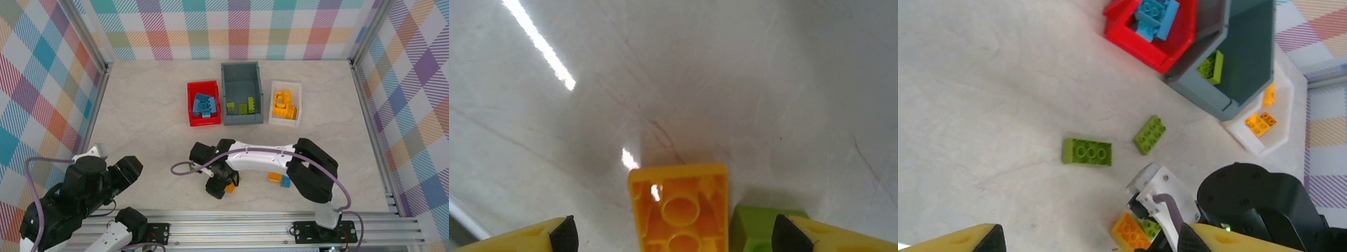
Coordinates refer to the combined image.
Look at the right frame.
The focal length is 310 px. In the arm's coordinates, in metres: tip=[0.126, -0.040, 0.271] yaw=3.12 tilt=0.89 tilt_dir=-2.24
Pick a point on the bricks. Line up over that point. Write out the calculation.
Bricks: at (1087, 151)
Spot straight below the gripper: (927, 207)
Gap right in the image: about 0.171 m
Gap up in the image: about 0.062 m
Image right, in the arm's axes = (cos(yaw), sin(yaw)) = (cos(3.12), sin(3.12)) = (-1.000, 0.022)
Image up, in the arm's axes = (-sin(yaw), cos(yaw)) = (-0.022, -1.000)
Move = gap right * image right + gap up * image up = 0.171 * (-1.000, 0.022) + 0.062 * (-0.022, -1.000) = (-0.172, -0.058) m
Target = tip + move = (0.126, -0.040) + (-0.172, -0.058) = (-0.046, -0.098) m
Length of the move = sqrt((-0.172)^2 + (-0.058)^2) = 0.182 m
Lined up before the move (within 0.02 m)? 0.182 >= 0.02, so no
